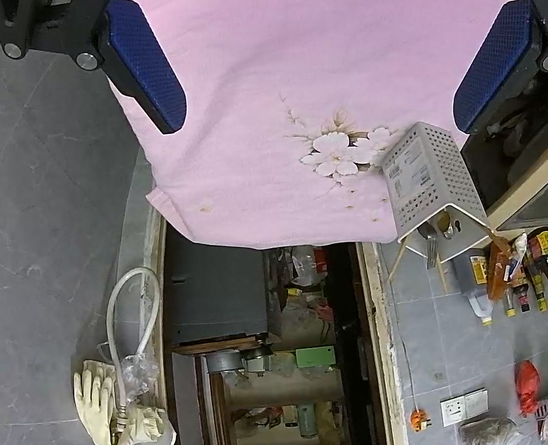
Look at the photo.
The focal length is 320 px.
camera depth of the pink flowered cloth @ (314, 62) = 31.4cm
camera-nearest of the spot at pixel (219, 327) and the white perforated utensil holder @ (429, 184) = the white perforated utensil holder @ (429, 184)
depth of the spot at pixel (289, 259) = 197.6cm
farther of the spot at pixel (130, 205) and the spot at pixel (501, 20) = the spot at pixel (130, 205)
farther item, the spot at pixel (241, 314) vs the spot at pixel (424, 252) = the spot at pixel (241, 314)
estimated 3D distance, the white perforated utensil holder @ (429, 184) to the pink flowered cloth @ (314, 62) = 20.6cm
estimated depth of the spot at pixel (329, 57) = 30.7cm
